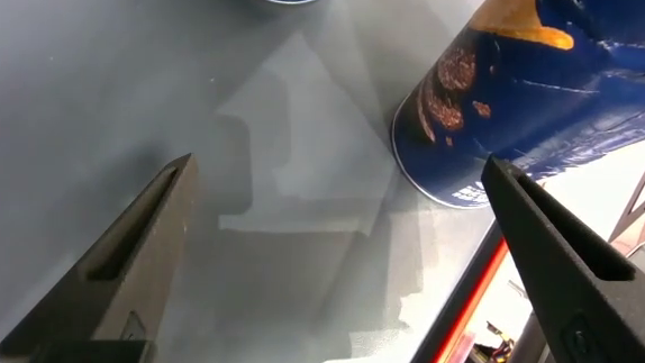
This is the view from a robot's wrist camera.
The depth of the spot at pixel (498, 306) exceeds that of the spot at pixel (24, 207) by 22 mm.
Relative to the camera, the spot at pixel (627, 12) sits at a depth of 75 mm.
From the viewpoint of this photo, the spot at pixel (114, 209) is 146 mm away.
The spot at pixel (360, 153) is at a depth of 169 mm.
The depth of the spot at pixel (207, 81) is 168 mm.
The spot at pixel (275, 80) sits 173 mm from the camera.
